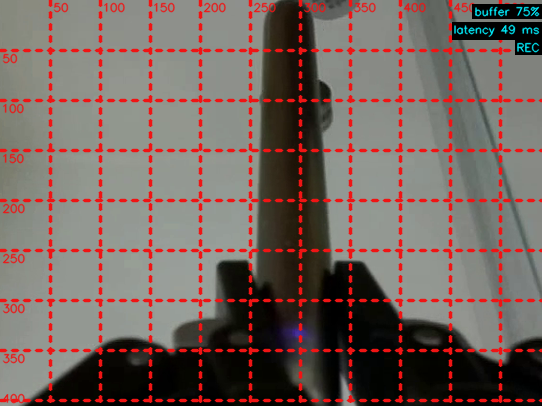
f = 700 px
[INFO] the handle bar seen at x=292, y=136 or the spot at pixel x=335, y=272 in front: the spot at pixel x=335, y=272
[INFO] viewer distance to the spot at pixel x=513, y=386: 0.121 m
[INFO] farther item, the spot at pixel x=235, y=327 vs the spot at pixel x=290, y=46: the spot at pixel x=290, y=46
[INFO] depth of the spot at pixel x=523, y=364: 0.127 m
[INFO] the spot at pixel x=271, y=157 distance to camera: 0.200 m
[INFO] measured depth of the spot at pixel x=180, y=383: 0.120 m
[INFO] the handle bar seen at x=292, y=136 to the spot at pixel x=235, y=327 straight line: 0.085 m
